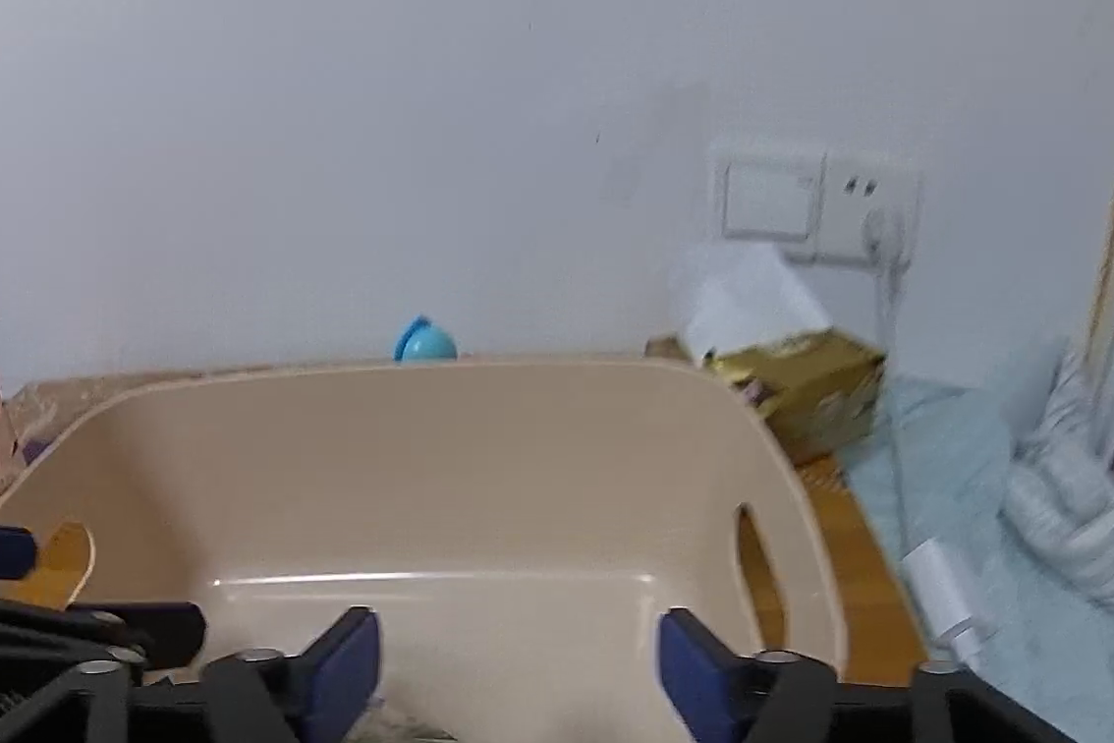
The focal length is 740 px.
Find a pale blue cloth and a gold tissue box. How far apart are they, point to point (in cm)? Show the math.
Pale blue cloth: at (1058, 510), depth: about 44.0 cm
Gold tissue box: at (803, 382), depth: about 41.7 cm
Difference in the image plane: about 24.3 cm
Depth difference = 44.0 - 41.7 = 2.3 cm
Straight-line distance = sqrt(difference in the image plane^2 + depth difference^2) = sqrt(24.3^2 + 2.3^2) = 24.4 cm
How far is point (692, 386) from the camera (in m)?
0.31
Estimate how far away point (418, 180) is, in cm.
53.7
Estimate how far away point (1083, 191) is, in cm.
48.1
